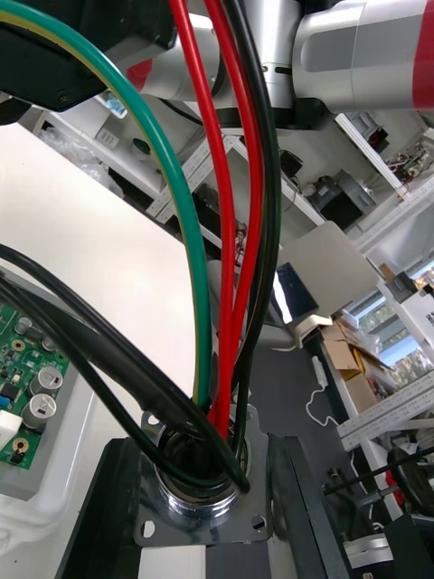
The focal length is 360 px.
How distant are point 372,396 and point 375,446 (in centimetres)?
37.9

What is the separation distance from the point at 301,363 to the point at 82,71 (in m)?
2.816

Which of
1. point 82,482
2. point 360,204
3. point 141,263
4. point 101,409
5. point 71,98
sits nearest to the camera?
point 71,98

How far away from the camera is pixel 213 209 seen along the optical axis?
8.433ft

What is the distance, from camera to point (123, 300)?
625mm

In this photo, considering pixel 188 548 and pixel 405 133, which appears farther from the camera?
pixel 405 133

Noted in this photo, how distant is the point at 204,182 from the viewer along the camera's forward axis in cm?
275.5

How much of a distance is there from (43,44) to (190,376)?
55.4 centimetres

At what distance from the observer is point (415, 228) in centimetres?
275.9

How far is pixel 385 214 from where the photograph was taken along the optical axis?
2481mm

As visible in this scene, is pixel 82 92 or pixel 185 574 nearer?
pixel 82 92

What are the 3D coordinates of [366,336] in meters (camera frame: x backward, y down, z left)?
(-2.819, 0.390, -1.217)

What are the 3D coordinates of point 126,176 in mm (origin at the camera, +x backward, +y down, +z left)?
(-2445, -770, 606)

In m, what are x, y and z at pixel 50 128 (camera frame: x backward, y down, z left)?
(-2.106, -0.955, 0.981)

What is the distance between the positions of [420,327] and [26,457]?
2.380 metres

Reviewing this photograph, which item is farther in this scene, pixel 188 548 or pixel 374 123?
pixel 374 123

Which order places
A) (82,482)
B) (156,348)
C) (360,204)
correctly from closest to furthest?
(82,482) → (156,348) → (360,204)

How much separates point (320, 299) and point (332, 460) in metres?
1.062

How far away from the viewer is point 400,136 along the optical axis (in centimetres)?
249.6

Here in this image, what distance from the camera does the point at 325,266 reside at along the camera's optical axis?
1763 millimetres

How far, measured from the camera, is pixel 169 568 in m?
0.379

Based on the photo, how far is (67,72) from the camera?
0.126 meters

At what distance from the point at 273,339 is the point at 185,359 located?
994 millimetres
